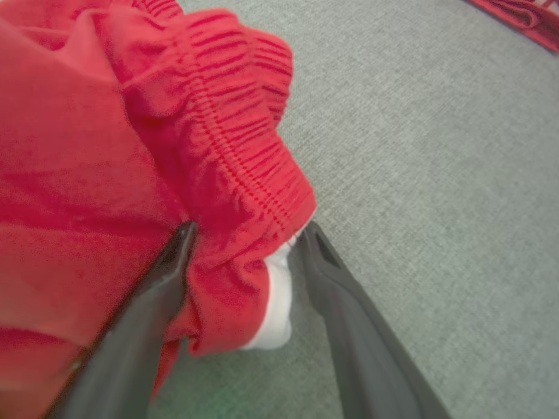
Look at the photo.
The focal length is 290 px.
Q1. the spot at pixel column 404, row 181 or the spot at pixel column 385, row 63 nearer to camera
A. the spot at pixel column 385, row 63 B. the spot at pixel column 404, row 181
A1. B.

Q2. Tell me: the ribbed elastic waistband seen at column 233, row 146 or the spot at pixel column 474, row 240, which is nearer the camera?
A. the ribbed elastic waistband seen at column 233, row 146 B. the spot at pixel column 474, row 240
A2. A.

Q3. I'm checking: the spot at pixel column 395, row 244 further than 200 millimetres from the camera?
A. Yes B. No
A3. B.

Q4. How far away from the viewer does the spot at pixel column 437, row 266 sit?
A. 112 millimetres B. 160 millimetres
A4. A.

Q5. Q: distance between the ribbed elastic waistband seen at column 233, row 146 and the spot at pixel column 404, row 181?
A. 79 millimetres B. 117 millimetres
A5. A.

